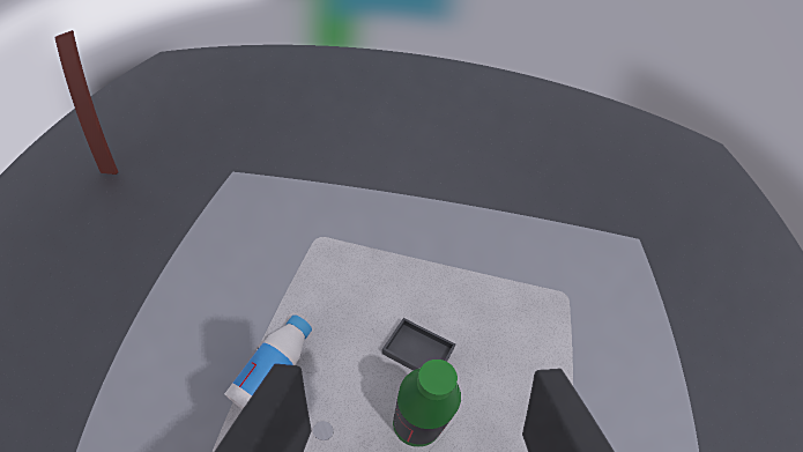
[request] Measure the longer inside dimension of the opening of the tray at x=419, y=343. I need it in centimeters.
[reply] 6.8 centimetres
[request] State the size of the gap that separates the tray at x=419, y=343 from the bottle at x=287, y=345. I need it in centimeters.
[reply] 8.7 centimetres
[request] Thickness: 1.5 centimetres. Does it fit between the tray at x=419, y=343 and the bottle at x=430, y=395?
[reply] Yes
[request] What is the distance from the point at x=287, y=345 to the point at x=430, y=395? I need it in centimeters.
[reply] 18.9 centimetres
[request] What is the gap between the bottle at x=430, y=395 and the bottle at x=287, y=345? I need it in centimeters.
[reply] 12.3 centimetres
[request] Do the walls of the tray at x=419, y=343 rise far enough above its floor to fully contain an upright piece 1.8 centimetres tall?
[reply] No
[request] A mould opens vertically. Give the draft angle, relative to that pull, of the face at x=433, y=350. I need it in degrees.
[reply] 90°
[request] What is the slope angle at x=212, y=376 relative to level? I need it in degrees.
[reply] 0°
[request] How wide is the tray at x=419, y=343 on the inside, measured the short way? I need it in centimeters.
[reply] 4.6 centimetres
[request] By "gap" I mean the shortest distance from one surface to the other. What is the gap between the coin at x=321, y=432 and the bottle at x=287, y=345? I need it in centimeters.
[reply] 5.5 centimetres
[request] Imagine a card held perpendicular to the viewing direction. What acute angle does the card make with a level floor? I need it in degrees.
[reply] 46°
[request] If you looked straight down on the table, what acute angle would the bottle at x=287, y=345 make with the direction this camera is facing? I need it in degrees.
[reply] 22°
